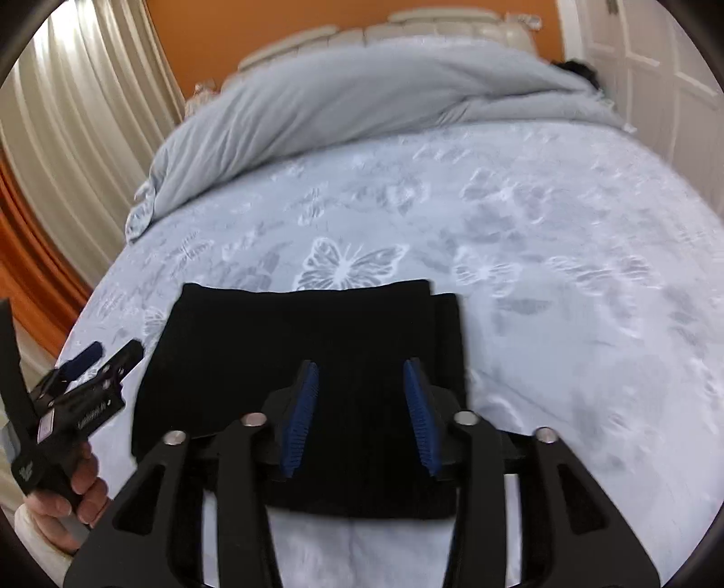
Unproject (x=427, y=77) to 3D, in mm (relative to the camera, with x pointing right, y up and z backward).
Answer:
(161, 520, -509)

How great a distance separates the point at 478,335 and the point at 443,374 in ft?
0.255

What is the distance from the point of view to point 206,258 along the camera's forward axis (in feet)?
1.454

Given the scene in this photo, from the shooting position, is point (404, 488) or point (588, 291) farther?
point (588, 291)

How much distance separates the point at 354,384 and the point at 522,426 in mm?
129

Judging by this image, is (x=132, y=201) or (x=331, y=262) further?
(x=132, y=201)

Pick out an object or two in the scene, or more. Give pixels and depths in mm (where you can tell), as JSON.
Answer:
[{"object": "butterfly-print bed sheet", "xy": [520, 253], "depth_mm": 271}, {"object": "black pants", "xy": [289, 361], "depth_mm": 192}, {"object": "padded headboard", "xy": [384, 32]}]

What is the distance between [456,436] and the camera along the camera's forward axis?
0.232ft

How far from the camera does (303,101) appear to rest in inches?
21.04

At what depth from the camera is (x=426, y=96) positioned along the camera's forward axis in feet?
1.765

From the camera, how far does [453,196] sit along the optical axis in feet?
1.217

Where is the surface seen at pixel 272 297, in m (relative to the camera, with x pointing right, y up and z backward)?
(-0.080, -0.003, -0.245)

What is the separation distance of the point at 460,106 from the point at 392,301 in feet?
2.109

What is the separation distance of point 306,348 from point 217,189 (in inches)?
28.93

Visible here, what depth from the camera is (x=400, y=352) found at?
17.6 cm

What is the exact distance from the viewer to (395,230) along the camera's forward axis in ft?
1.142

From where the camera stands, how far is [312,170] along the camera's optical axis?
576 mm

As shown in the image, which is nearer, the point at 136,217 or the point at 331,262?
the point at 331,262
